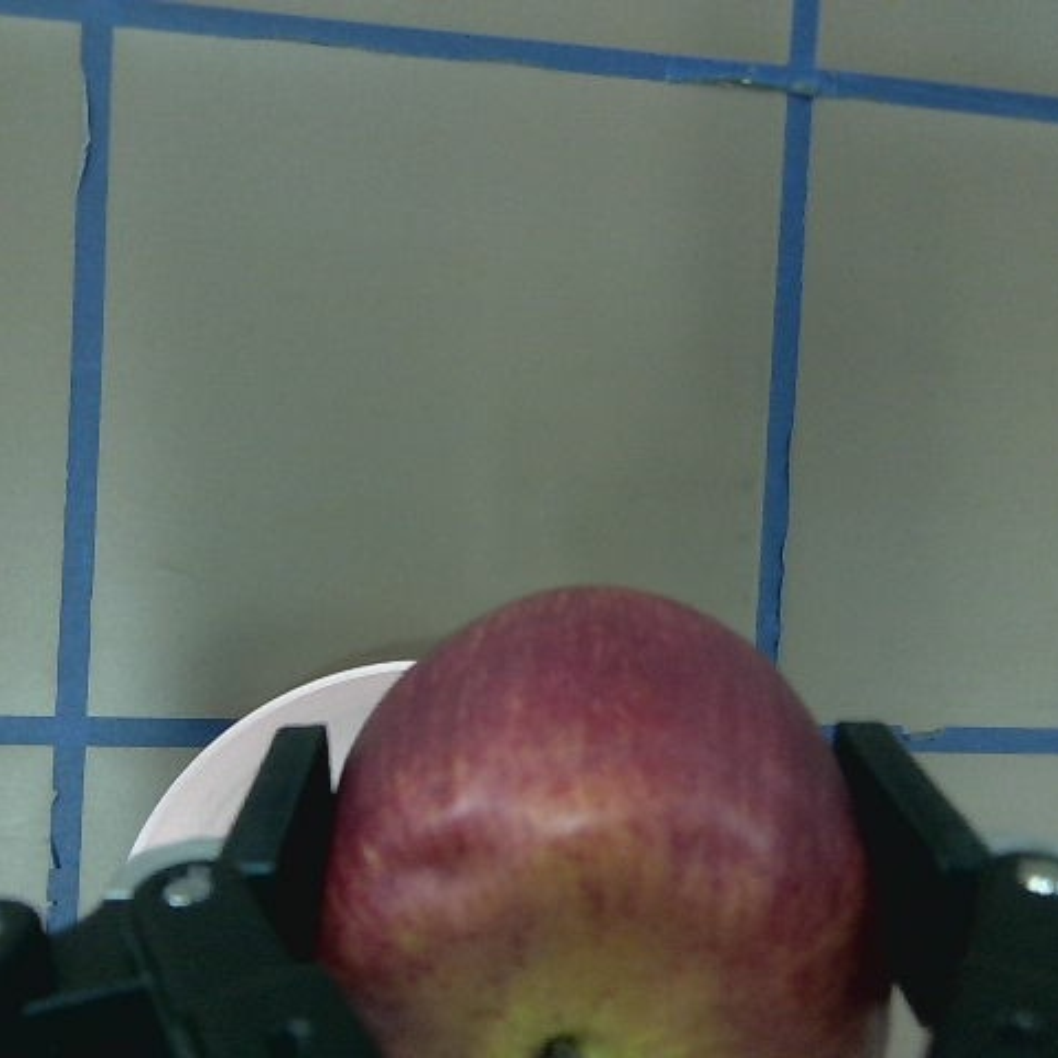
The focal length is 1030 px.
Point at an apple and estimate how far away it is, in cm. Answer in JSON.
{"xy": [598, 854], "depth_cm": 11.3}
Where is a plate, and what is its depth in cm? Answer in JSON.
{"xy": [195, 810], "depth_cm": 32.8}
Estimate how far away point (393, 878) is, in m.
0.119
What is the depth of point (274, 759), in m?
0.135
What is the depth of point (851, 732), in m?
0.142
